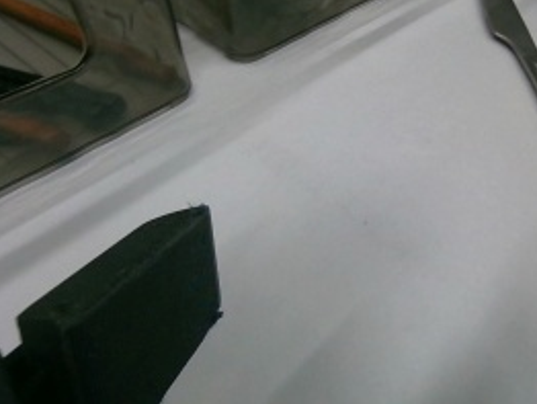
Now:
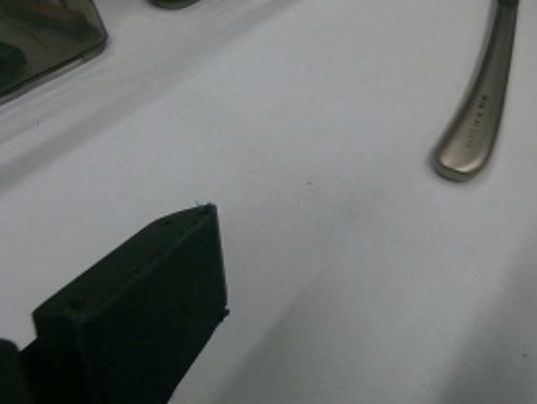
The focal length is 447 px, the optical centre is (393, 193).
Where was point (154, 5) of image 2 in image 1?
[230, 58]
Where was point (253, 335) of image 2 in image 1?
[314, 359]
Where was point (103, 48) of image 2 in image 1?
[188, 96]
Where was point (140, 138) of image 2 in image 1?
[217, 176]
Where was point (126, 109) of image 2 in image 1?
[205, 150]
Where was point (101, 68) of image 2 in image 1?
[185, 114]
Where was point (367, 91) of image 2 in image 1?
[417, 139]
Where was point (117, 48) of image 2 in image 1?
[199, 96]
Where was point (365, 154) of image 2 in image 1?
[415, 198]
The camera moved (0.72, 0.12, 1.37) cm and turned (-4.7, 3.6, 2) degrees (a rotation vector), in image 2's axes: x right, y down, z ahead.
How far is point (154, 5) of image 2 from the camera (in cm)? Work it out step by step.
Same point in image 1: (230, 58)
Lens distortion: small
Corrected for the turn = (230, 58) rotated by (4.7, -3.6, -2) degrees = (187, 19)
Shift in x = 187 - 154 = 33 px
Pixels from centre = 187 - 393 = -206 px
Depth = (focal length * move right - pixels from centre * move ahead) / shift = (447 * 0.72 - (-206) * 1.37) / 33 = (321.84 - (-282.22)) / 33 = 604.06 / 33 = 18.3 cm
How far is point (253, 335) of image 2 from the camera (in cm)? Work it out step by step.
Same point in image 1: (314, 359)
Lens distortion: small
Corrected for the turn = (314, 359) rotated by (4.7, -3.6, -2) degrees = (292, 323)
Shift in x = 292 - 253 = 39 px
Pixels from centre = 292 - 393 = -101 px
Depth = (focal length * move right - pixels from centre * move ahead) / shift = (447 * 0.72 - (-101) * 1.37) / 39 = (321.84 - (-138.37)) / 39 = 460.21 / 39 = 11.8 cm
